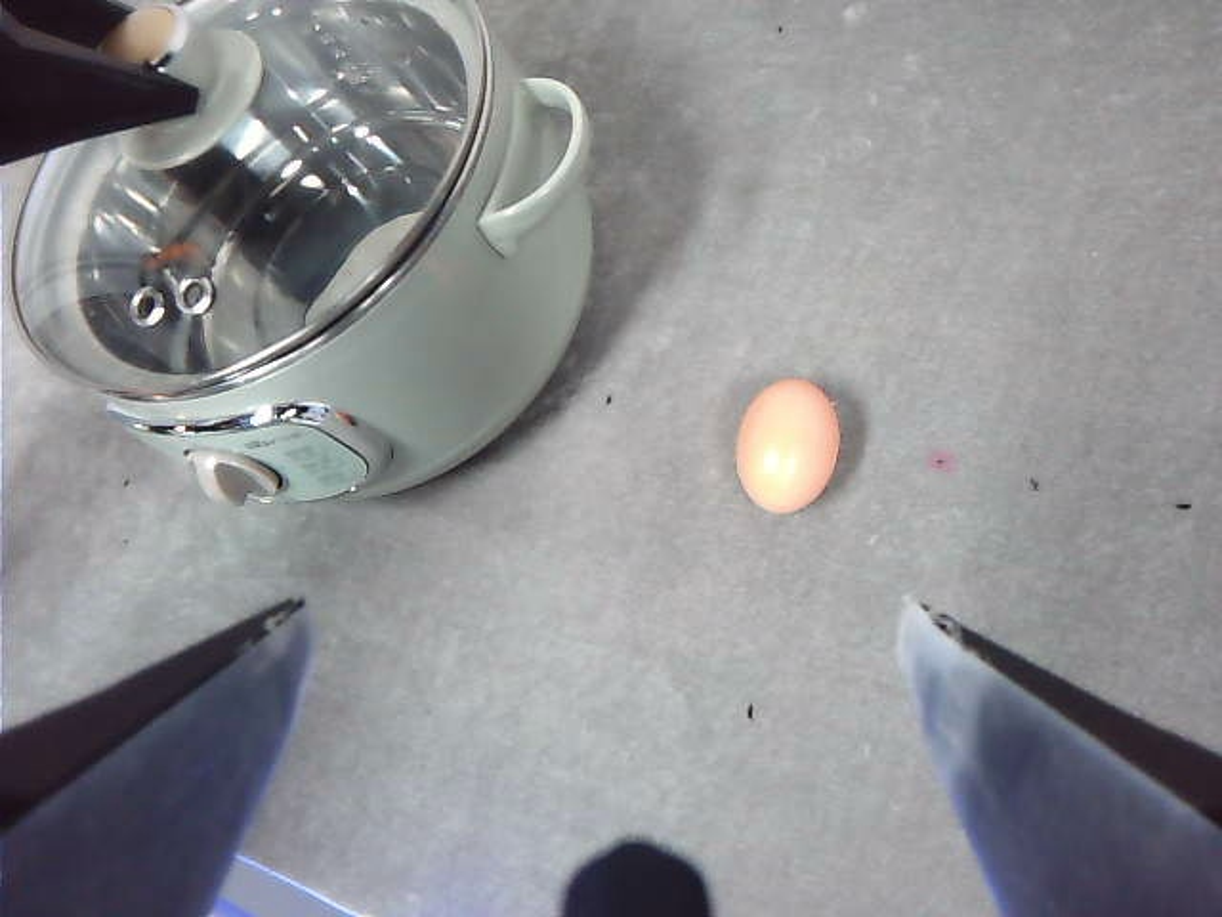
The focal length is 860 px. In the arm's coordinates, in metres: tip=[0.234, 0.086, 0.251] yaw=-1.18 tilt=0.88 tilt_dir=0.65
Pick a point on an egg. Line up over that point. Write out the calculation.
Egg: pixel (791, 428)
Spot straight below the gripper: (797, 786)
Gap right in the image ≈ 0.014 m
Gap up in the image ≈ 0.133 m
Image right, in the arm's axes = (cos(yaw), sin(yaw)) = (cos(-1.18), sin(-1.18)) = (0.381, -0.925)
Image up, in the arm's axes = (-sin(yaw), cos(yaw)) = (0.925, 0.381)
Move = gap right × image right + gap up × image up = 0.014 × (0.381, -0.925) + 0.133 × (0.925, 0.381) = (0.128, 0.038) m
Target = tip + move = (0.234, 0.086) + (0.128, 0.038) = (0.362, 0.124) m
Length of the move = √(0.128² + 0.038²) = 0.134 m
Already lined up (within 0.02 m)? 0.134 ≥ 0.02, so no
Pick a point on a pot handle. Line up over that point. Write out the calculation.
Pot handle: pixel (506, 220)
Spot straight below the gripper: (797, 786)
Gap right in the image ≈ -0.082 m
Gap up in the image ≈ 0.196 m
Image right, in the arm's axes = (cos(yaw), sin(yaw)) = (cos(-1.18), sin(-1.18)) = (0.381, -0.925)
Image up, in the arm's axes = (-sin(yaw), cos(yaw)) = (0.925, 0.381)
Move = gap right × image right + gap up × image up = -0.082 × (0.381, -0.925) + 0.196 × (0.925, 0.381) = (0.150, 0.151) m
Target = tip + move = (0.234, 0.086) + (0.150, 0.151) = (0.384, 0.237) m
Length of the move = √(0.150² + 0.151²) = 0.213 m
Already lined up (within 0.02 m)? 0.213 ≥ 0.02, so no
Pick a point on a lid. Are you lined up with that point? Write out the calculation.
Lid: pixel (193, 247)
Spot straight below the gripper: (797, 786)
Gap right in the image ≈ -0.277 m
Gap up in the image ≈ 0.258 m
Image right, in the arm's axes = (cos(yaw), sin(yaw)) = (cos(-1.18), sin(-1.18)) = (0.381, -0.925)
Image up, in the arm's axes = (-sin(yaw), cos(yaw)) = (0.925, 0.381)
Move = gap right × image right + gap up × image up = -0.277 × (0.381, -0.925) + 0.258 × (0.925, 0.381) = (0.133, 0.355) m
Target = tip + move = (0.234, 0.086) + (0.133, 0.355) = (0.367, 0.441) m
Length of the move = √(0.133² + 0.355²) = 0.379 m
Lined up (within 0.02 m)? 0.379 ≥ 0.02, so no
